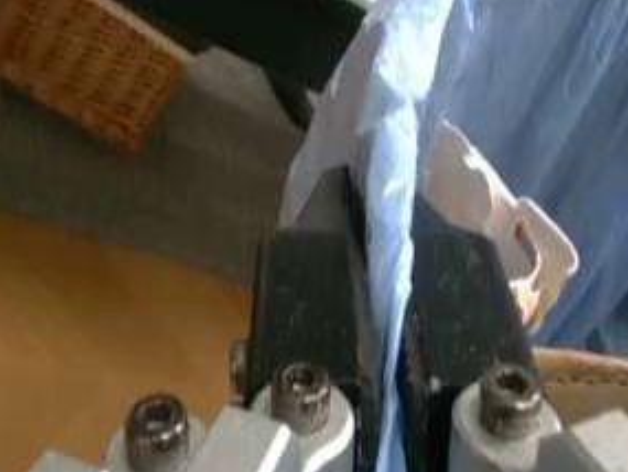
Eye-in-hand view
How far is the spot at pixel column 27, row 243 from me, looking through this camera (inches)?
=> 42.2 in
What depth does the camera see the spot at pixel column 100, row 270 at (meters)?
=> 1.137 m
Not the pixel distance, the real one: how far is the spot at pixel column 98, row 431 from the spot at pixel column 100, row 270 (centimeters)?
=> 21.9 cm
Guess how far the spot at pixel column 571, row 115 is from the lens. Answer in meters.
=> 0.201 m
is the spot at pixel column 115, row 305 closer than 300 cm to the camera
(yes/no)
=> Yes
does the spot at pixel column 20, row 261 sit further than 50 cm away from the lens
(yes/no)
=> Yes
